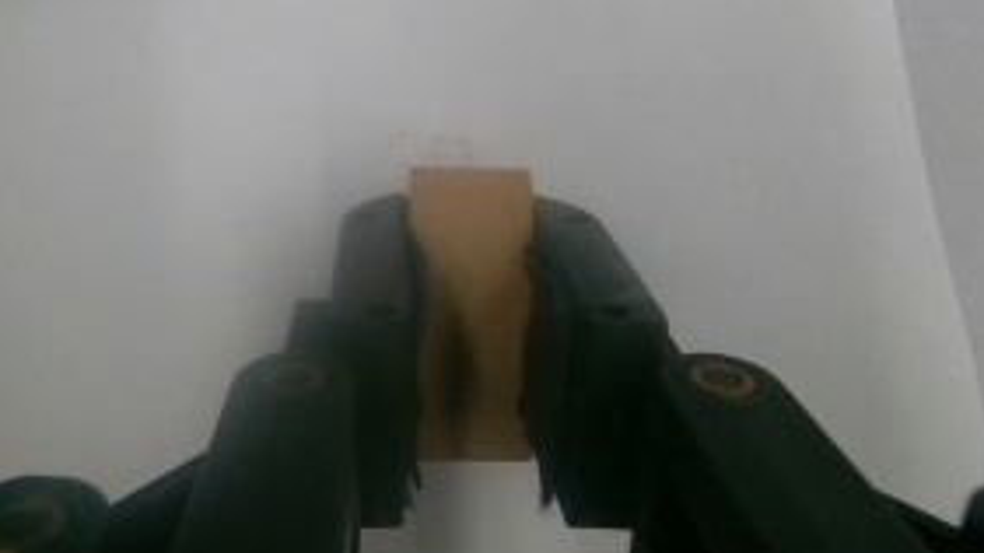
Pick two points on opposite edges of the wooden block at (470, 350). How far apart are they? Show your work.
True size ≈ 3.6 cm
Endpoints: (470, 169), (470, 460)
Size in pixels = 460 - 169 = 291 px
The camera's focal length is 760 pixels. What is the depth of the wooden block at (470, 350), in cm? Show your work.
Depth = focal length * true size / size in pixels = 760 * 3.6 / 291 = 9.4 cm
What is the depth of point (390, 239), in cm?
8.8
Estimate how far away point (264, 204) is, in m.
0.115
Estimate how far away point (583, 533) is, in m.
0.112
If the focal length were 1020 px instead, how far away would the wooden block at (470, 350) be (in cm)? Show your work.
Depth = focal length * true size / size in pixels = 1020 * 3.6 / 291 = 12.6 cm
